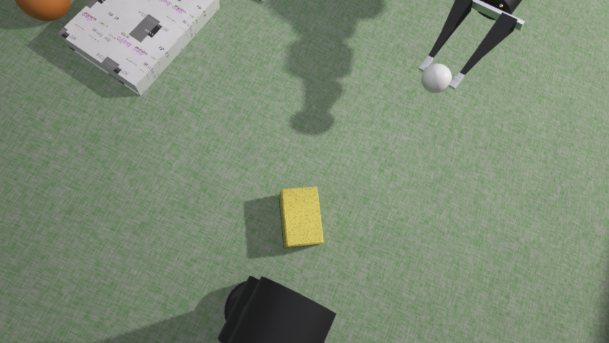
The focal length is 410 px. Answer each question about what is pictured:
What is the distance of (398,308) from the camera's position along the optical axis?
2.077 ft

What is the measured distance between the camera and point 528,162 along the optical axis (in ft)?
2.42

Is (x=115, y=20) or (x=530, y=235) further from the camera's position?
(x=530, y=235)

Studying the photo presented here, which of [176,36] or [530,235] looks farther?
[530,235]

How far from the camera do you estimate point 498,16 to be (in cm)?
59.0

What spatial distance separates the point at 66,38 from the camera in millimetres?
622

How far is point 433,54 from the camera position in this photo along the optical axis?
23.97 inches

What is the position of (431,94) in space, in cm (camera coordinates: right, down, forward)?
(23.2, -13.9, 74.3)

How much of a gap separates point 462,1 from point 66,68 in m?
0.62

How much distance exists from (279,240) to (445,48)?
47.8cm

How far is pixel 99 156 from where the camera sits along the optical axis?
2.032 ft

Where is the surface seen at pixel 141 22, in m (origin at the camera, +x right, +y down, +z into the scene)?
(-0.260, -0.239, 0.649)

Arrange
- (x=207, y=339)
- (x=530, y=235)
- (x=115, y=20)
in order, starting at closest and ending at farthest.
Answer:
1. (x=207, y=339)
2. (x=115, y=20)
3. (x=530, y=235)

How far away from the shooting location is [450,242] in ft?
2.21

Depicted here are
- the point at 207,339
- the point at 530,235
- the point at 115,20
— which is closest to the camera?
the point at 207,339

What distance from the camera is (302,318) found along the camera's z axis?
274mm

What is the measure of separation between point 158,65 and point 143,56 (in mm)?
24

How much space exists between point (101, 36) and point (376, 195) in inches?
19.82

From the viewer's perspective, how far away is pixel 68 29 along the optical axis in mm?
626

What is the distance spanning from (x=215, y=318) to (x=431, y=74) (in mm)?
470

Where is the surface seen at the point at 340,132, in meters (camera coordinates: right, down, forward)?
(0.062, -0.066, 0.694)

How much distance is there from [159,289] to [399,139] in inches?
17.86
